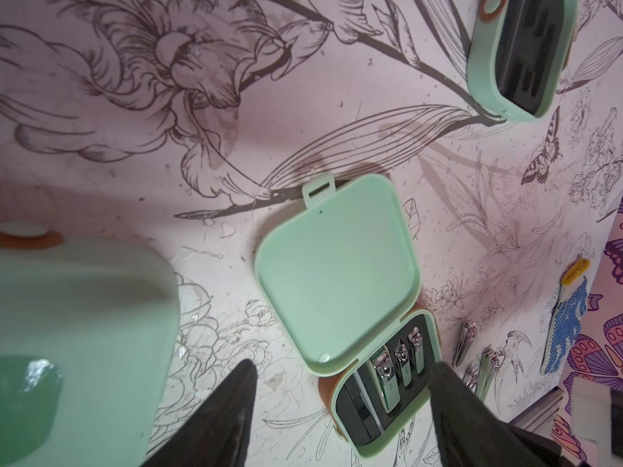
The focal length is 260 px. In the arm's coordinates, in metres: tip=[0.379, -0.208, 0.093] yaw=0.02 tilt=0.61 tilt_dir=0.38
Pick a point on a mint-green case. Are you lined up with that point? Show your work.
Mint-green case: at (482, 56)
Where the gripper would land if lowered vertically: (273, 286)
Offset right in the picture ~ 0.158 m
Offset up in the picture ~ 0.134 m
Picture right, in the arm's axes = (cos(yaw), sin(yaw)) = (cos(0.02), sin(0.02)) = (1.000, 0.020)
Picture up, in the arm's axes = (-sin(yaw), cos(yaw)) = (-0.020, 1.000)
Move = offset right * picture right + offset up * picture up = 0.158 * (1.000, 0.020) + 0.134 * (-0.020, 1.000) = (0.155, 0.137) m
Goal = tip + move = (0.379, -0.208) + (0.155, 0.137) = (0.534, -0.071) m
Distance to move = sqrt(0.155**2 + 0.137**2) = 0.207 m
Lined up (within 0.02 m)? 0.207 >= 0.02, so no
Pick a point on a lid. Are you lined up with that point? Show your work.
Lid: at (338, 276)
Where the gripper would land if lowered vertically: (273, 286)
Offset right in the picture ~ 0.045 m
Offset up in the picture ~ -0.005 m, after correcting for the viewing angle (in raw pixels, the point is above the landing spot)
Picture right, in the arm's axes = (cos(yaw), sin(yaw)) = (cos(0.02), sin(0.02)) = (1.000, 0.020)
Picture up, in the arm's axes = (-sin(yaw), cos(yaw)) = (-0.020, 1.000)
Move = offset right * picture right + offset up * picture up = 0.045 * (1.000, 0.020) + (-0.005) * (-0.020, 1.000) = (0.045, -0.004) m
Goal = tip + move = (0.379, -0.208) + (0.045, -0.004) = (0.424, -0.212) m
Distance to move = sqrt(0.045**2 + (-0.004)**2) = 0.045 m
Lined up (within 0.02 m)? 0.045 >= 0.02, so no
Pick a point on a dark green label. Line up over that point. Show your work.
Dark green label: at (31, 397)
Where the gripper would land if lowered vertically: (273, 286)
Offset right in the picture ~ -0.093 m
Offset up in the picture ~ -0.003 m
Picture right, in the arm's axes = (cos(yaw), sin(yaw)) = (cos(0.02), sin(0.02)) = (1.000, 0.020)
Picture up, in the arm's axes = (-sin(yaw), cos(yaw)) = (-0.020, 1.000)
Move = offset right * picture right + offset up * picture up = -0.093 * (1.000, 0.020) + (-0.003) * (-0.020, 1.000) = (-0.093, -0.005) m
Goal = tip + move = (0.379, -0.208) + (-0.093, -0.005) = (0.286, -0.213) m
Distance to move = sqrt((-0.093)**2 + (-0.005)**2) = 0.093 m
Already lined up (within 0.02 m)? 0.093 >= 0.02, so no
